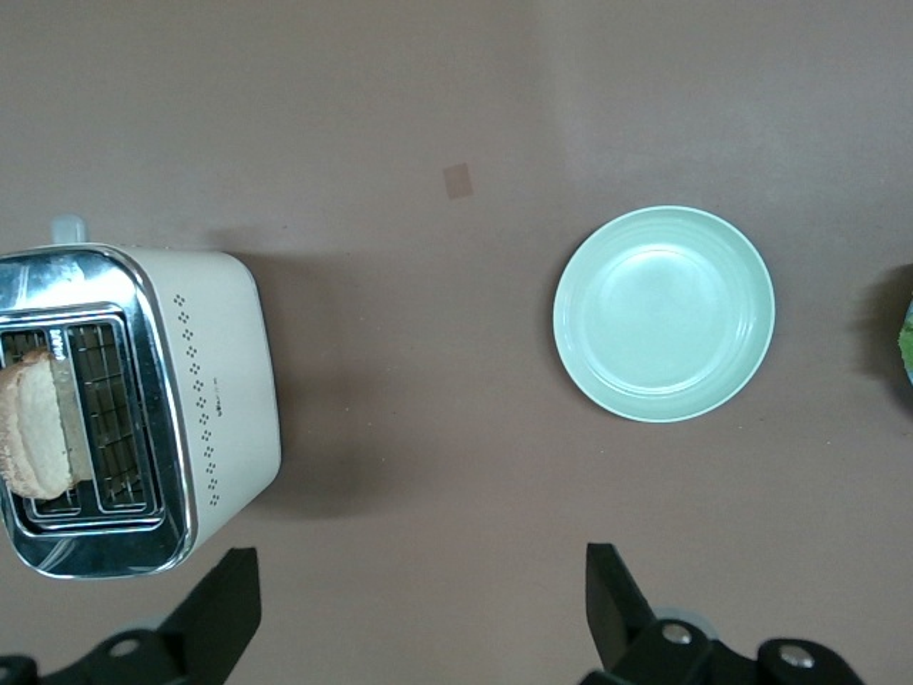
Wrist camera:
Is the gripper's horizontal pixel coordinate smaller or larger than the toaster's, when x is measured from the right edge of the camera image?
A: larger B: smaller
B

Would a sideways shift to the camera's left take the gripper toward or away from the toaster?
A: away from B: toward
B

